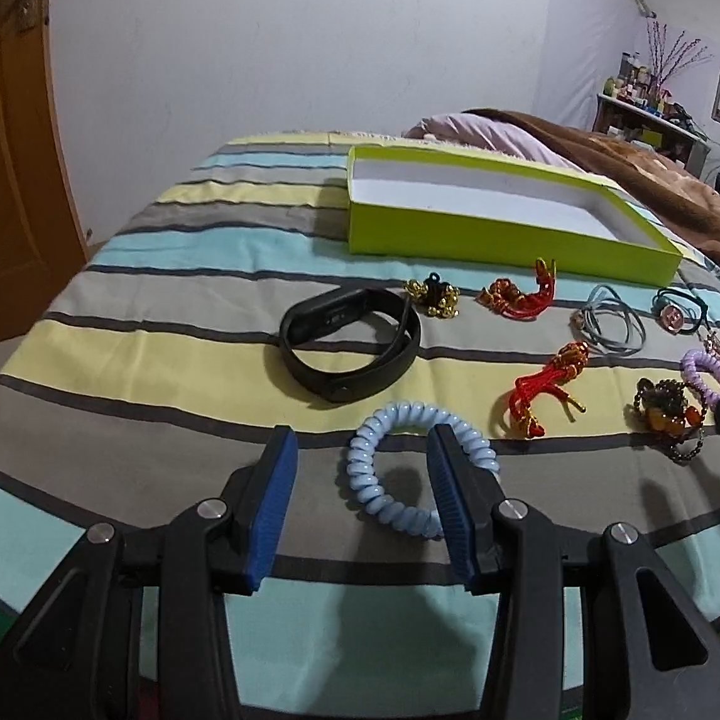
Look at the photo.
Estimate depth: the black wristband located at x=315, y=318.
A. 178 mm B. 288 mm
A.
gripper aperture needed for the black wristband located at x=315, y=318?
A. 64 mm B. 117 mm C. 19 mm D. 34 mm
A.
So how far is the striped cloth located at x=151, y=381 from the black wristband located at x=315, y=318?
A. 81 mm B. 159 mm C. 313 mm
A.
